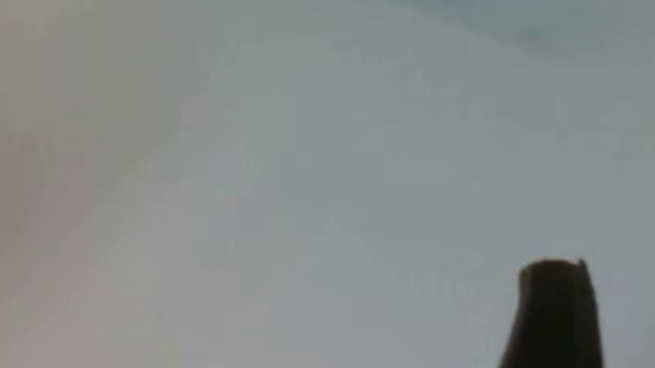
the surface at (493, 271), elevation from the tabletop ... 0.0 in
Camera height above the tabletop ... 15.3 in
